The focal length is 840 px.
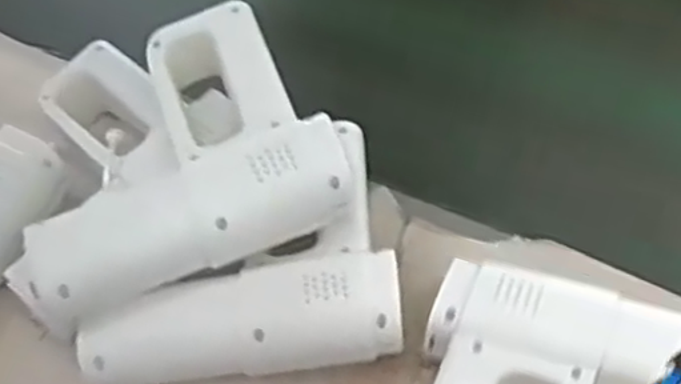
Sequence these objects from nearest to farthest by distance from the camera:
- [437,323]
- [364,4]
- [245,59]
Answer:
[437,323] → [245,59] → [364,4]

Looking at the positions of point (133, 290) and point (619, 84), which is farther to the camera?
point (619, 84)

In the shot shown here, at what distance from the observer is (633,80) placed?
2.768ft

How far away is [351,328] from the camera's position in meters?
0.519

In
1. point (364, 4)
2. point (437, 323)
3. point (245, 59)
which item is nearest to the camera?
point (437, 323)

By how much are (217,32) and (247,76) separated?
48 mm

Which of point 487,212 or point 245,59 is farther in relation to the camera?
point 487,212

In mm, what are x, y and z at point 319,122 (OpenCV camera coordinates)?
(-14, -45, 551)

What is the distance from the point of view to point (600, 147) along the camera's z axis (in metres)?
0.841

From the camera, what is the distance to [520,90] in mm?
816

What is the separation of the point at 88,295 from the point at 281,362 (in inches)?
5.05

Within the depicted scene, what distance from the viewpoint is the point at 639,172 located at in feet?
2.771

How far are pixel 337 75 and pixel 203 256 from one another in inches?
29.12

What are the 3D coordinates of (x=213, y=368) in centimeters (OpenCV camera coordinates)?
(-8.1, 11.3, 52.6)

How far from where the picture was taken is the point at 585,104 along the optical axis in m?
0.834

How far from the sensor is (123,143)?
25.53 inches

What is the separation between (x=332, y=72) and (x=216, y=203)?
28.81 inches

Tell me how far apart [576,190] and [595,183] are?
20 mm

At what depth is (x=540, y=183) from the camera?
83.1cm

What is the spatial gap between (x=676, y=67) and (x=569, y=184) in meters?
0.159

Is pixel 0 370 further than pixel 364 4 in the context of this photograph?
No

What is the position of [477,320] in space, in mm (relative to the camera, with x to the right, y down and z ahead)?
(83, 78, 513)

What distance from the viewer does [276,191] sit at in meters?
0.524
